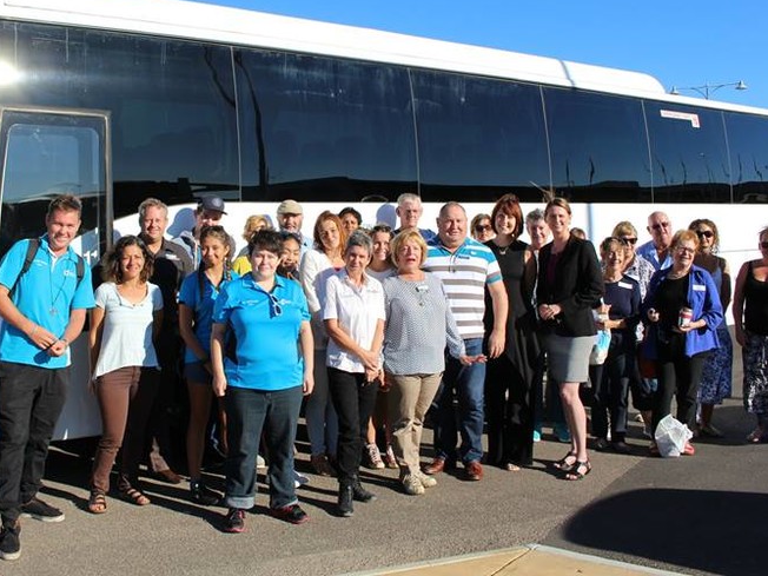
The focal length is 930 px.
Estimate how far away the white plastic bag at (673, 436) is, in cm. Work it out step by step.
Edge pixels: (671, 414), (671, 457)
Real size ≈ 34.1 cm
Size in pixels = 457 - 414 = 43 px
Distance from the camera = focal length × real size / size in pixels = 930 × 34.1 / 43 = 737.5 cm
